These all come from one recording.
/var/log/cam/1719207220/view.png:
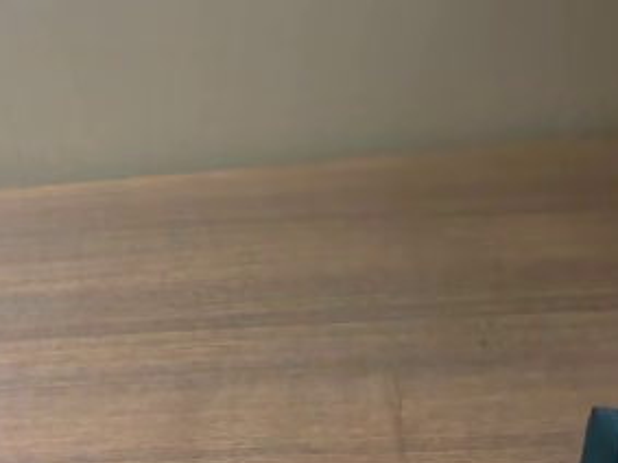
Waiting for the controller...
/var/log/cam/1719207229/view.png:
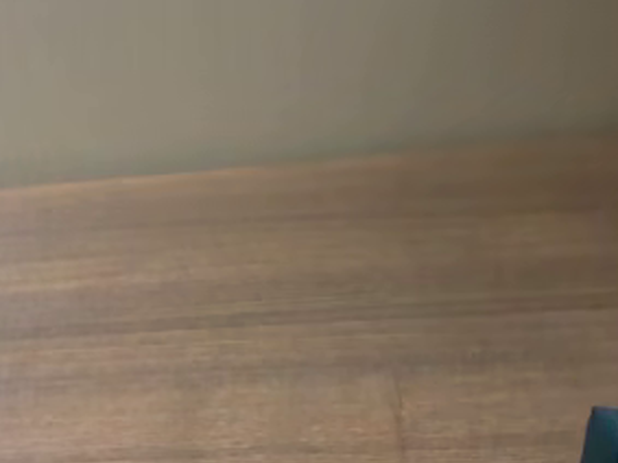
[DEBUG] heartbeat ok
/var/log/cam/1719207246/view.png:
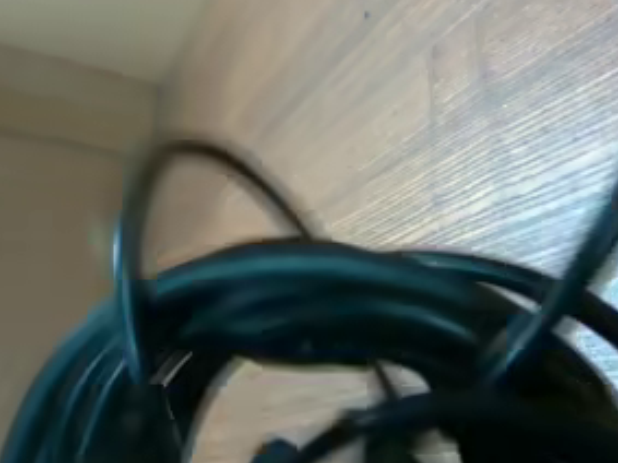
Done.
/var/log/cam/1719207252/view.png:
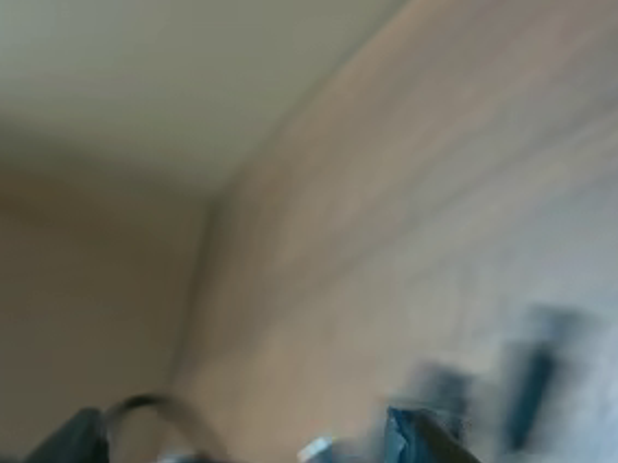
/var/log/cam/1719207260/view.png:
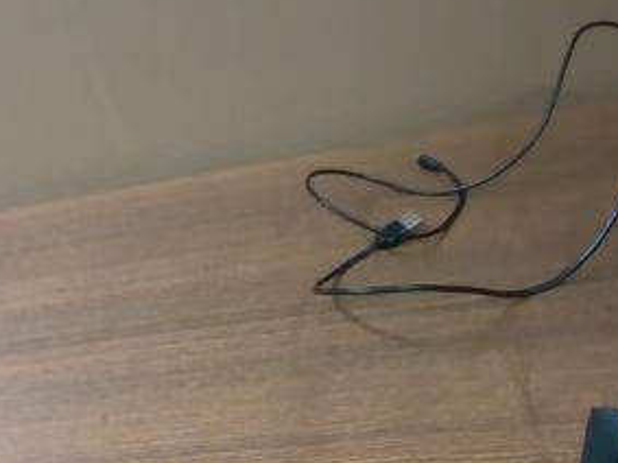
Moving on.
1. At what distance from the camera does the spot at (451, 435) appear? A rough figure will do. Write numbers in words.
Three hundred thirty-two millimetres.
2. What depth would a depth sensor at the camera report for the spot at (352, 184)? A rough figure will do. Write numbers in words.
Five hundred fifty-eight millimetres.
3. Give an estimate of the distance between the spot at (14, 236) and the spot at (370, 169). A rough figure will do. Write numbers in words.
Three hundred twelve millimetres.
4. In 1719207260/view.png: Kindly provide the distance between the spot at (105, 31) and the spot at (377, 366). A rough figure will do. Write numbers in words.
Three hundred seventy-six millimetres.
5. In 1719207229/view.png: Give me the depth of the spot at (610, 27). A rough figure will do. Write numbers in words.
Five hundred ninety-eight millimetres.
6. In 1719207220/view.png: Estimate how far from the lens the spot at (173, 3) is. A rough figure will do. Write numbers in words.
Five hundred sixty-three millimetres.
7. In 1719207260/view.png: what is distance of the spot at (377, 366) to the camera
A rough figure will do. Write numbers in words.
Three hundred eighty millimetres.
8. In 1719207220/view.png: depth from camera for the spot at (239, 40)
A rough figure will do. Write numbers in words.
Five hundred eighty-three millimetres.
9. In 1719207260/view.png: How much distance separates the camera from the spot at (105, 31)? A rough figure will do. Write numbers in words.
Five hundred eighty-one millimetres.
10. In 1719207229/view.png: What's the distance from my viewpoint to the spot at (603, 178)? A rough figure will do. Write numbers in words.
Five hundred fifty-four millimetres.
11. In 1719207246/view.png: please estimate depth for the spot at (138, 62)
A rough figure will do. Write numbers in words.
Eight hundred eighty-four millimetres.
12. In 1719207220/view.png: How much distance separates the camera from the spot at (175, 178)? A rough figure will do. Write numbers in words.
Six hundred thirteen millimetres.
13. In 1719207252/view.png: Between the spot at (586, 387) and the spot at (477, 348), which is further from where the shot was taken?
The spot at (477, 348).
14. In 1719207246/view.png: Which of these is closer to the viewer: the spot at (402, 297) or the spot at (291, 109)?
The spot at (402, 297).
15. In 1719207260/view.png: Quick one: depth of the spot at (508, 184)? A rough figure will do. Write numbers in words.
Five hundred eleven millimetres.
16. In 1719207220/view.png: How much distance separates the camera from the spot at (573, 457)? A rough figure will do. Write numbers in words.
Three hundred twenty-eight millimetres.
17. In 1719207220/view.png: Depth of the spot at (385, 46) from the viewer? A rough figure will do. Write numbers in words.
Five hundred ninety-four millimetres.
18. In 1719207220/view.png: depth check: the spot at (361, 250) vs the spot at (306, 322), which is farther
The spot at (361, 250).
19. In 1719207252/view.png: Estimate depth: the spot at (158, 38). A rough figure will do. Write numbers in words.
Seven hundred thirty-eight millimetres.
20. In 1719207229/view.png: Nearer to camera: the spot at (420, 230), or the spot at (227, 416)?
The spot at (227, 416).
